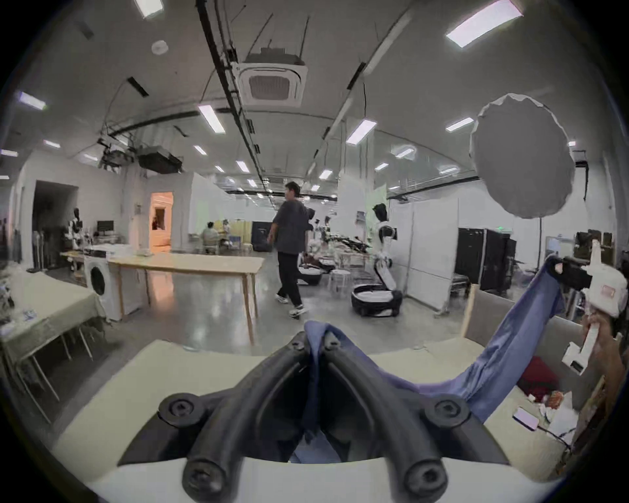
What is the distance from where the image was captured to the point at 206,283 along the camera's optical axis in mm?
3374

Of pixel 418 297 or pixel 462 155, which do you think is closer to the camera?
pixel 418 297

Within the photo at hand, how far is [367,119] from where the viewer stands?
3.006m

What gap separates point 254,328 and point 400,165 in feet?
28.755

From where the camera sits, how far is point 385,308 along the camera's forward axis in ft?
7.579

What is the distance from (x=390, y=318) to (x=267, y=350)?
1.677 meters

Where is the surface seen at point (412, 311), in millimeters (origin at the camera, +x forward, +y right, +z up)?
(2563, 1522, -925)

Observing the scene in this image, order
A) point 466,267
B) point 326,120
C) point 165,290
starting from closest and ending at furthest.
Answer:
point 165,290 → point 466,267 → point 326,120

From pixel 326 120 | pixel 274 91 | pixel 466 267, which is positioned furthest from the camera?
pixel 326 120

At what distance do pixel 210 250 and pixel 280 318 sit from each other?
15.437 feet

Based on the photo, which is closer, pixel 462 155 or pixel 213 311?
pixel 213 311

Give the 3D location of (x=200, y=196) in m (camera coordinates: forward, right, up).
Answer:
(5.936, -4.300, 2.081)

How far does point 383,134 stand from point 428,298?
6.242 meters

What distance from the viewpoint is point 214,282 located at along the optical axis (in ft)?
11.606

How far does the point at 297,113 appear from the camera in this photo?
5.106m

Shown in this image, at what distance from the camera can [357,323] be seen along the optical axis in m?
2.225

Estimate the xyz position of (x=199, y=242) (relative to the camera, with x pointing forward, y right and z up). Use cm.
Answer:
(579.1, -407.5, 35.3)

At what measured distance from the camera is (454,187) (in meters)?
6.074

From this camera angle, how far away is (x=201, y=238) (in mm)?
5250

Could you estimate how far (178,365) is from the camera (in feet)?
1.989

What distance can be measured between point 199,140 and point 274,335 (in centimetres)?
860.2

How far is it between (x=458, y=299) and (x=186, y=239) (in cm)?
800.4
